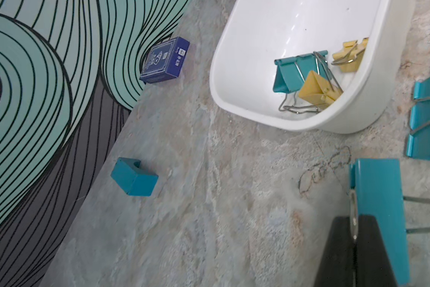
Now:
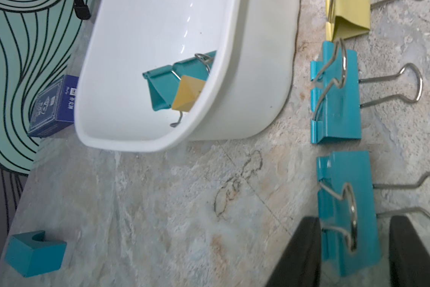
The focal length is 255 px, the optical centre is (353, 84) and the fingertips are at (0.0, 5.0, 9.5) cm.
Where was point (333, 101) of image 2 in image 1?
out of view
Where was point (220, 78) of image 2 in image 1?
[360, 86]
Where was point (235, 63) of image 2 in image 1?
[369, 75]
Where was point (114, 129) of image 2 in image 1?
[237, 98]
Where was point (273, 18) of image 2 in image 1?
[395, 38]
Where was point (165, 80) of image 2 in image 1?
[289, 69]
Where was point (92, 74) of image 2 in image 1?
[228, 47]
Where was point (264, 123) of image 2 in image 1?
[363, 126]
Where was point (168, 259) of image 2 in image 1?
[249, 217]
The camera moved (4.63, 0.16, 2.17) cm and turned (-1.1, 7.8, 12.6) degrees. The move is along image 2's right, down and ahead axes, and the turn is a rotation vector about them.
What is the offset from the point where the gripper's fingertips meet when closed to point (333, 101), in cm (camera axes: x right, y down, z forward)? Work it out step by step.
Same point in image 1: out of view, so can't triangulate
Estimated depth ≈ 13.6 cm
Right of the camera = (x − centre x) × depth / focal length = (333 − 353) × 13.6 / 255 = -1.1 cm
Down from the camera = (y − centre y) × depth / focal length = (101 − 84) × 13.6 / 255 = 0.9 cm
From the fingertips = (right, down, depth) − fingertips = (-1.1, 0.9, 13.6) − (0.0, 5.0, 9.5) = (-1.1, -4.1, 4.1) cm
If I closed now, would that point be between the fingertips? no
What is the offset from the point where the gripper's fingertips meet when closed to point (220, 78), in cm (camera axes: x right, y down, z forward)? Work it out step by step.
Same point in image 1: (360, 86)
Lens distortion: small
With the camera's turn undone = (360, 86) rotated by (1.1, -7.8, -12.6) degrees = (325, 83)
Shift in x = 325 − 220 = 105 px
Pixels from centre = 325 − 353 = -28 px
Depth = (focal length × move right − pixels from centre × move ahead) / shift = (255 × 4.63 − (-28) × 2.17) / 105 = (1180.65 − (-60.76)) / 105 = 1241.41 / 105 = 11.8 cm
Right of the camera = (x − centre x) × depth / focal length = (220 − 353) × 11.8 / 255 = -6.2 cm
Down from the camera = (y − centre y) × depth / focal length = (78 − 84) × 11.8 / 255 = -0.3 cm
From the fingertips = (right, down, depth) − fingertips = (-6.2, -0.3, 11.8) − (0.0, 5.0, 9.5) = (-6.2, -5.3, 2.3) cm
If I closed now, would that point be between the fingertips? no
